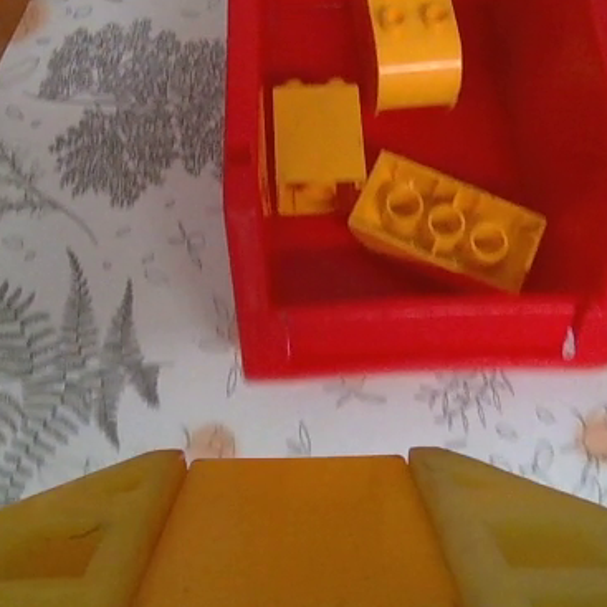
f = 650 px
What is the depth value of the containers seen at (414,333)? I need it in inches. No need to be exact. 8 inches
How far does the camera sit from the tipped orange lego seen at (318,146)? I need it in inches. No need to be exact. 9 inches
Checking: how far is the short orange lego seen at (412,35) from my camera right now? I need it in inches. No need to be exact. 9 inches
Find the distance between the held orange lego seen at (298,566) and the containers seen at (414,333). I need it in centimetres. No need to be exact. 14 centimetres
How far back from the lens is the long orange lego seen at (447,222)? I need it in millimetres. 234 millimetres
